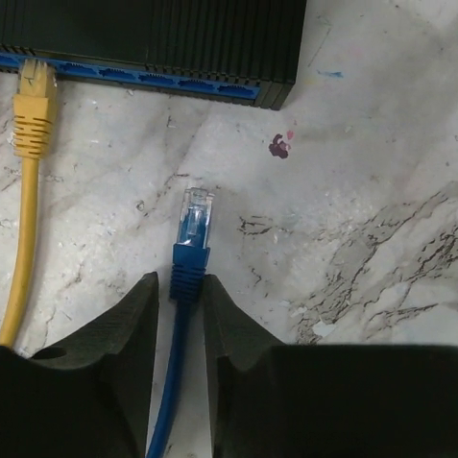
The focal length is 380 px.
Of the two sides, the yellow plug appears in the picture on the left.
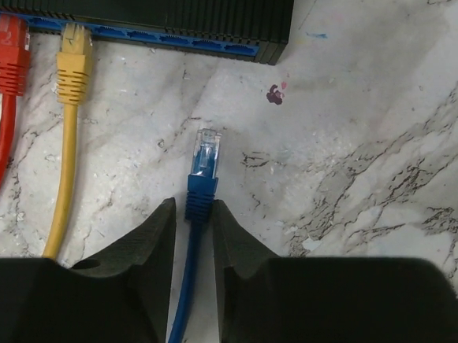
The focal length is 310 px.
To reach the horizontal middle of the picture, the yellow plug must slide right.
